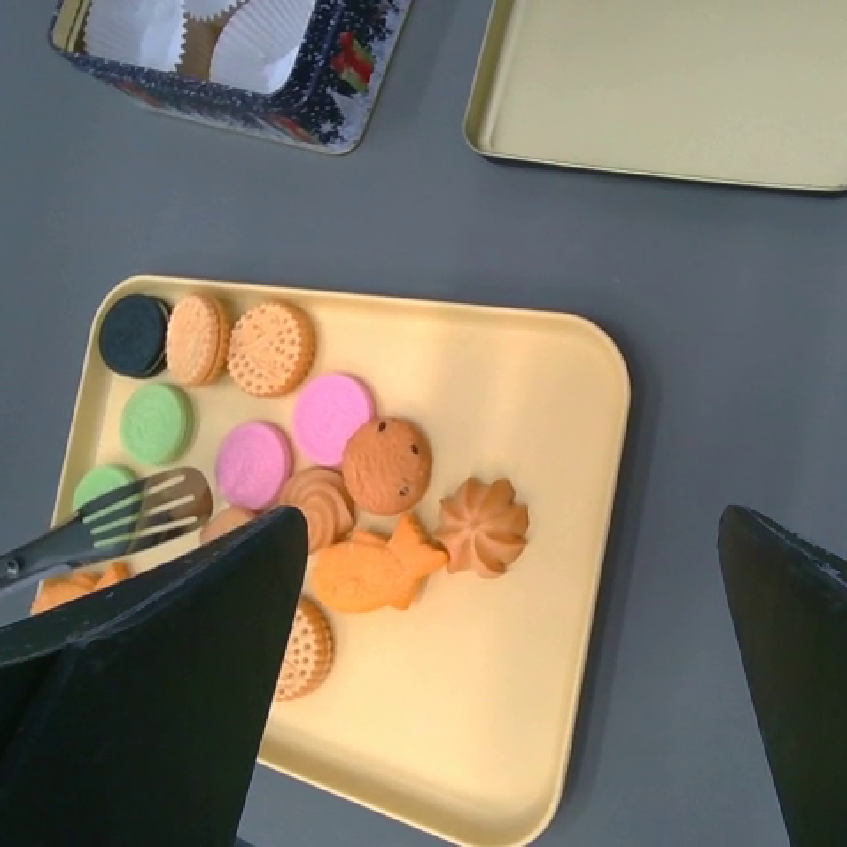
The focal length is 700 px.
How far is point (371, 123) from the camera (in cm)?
35.0
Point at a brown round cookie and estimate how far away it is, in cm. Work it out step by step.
Position in the image: (388, 458)
Edge pixels: (387, 419), (387, 514)
Span in the image = 514 − 419 = 95 px
Actual span ≈ 4.3 cm
Depth = focal length × actual span ÷ span in the image = 700 × 4.3 ÷ 95 = 31.7 cm
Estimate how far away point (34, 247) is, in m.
0.429
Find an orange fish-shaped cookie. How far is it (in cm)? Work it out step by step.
Position in the image: (364, 573)
Edge pixels: (360, 532), (397, 607)
Span in the image = √((397 − 360)² + (607 − 532)²) = 84 px
Actual span ≈ 3.7 cm
Depth = focal length × actual span ÷ span in the image = 700 × 3.7 ÷ 84 = 30.8 cm
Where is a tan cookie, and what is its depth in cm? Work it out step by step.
Position in the image: (273, 334)
Edge pixels: (271, 302), (271, 396)
Span in the image = 396 − 302 = 94 px
Actual span ≈ 4.7 cm
Depth = focal length × actual span ÷ span in the image = 700 × 4.7 ÷ 94 = 35.0 cm
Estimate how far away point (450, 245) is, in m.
0.326
